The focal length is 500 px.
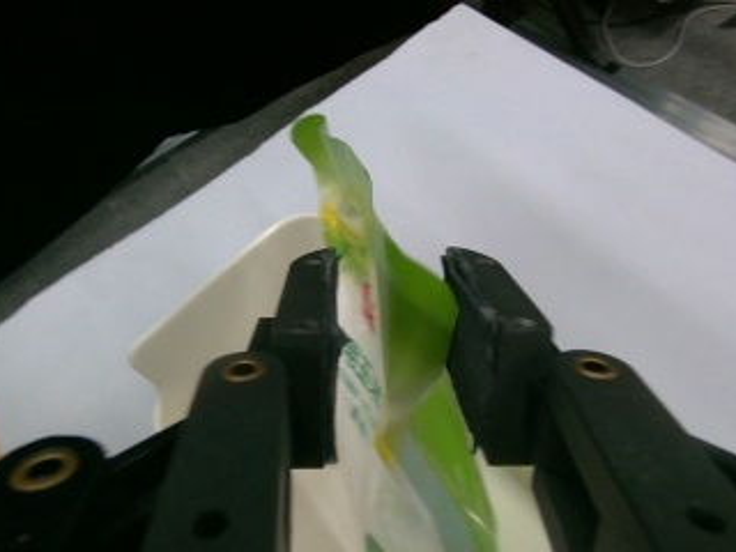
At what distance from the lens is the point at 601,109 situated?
36.9 centimetres

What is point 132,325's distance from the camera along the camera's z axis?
0.37 metres

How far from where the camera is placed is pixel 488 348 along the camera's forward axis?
77 mm

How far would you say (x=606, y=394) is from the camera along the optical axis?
6.7 centimetres

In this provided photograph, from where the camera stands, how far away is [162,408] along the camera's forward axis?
265mm

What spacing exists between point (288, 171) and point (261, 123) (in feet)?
3.35

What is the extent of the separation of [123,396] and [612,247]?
0.34 meters

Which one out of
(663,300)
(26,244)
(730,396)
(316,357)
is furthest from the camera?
(26,244)

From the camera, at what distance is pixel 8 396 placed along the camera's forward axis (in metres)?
0.36

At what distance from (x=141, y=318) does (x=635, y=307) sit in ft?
1.09

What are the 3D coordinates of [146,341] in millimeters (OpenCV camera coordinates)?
(-108, 32, 241)

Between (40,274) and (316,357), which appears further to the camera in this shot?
(40,274)

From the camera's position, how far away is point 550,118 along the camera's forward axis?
376 mm

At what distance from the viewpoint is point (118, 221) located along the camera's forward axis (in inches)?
50.39

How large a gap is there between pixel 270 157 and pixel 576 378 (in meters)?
0.38

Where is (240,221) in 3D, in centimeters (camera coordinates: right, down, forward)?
(-10.0, -4.2, 39.1)

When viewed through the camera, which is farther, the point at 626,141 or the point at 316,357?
the point at 626,141
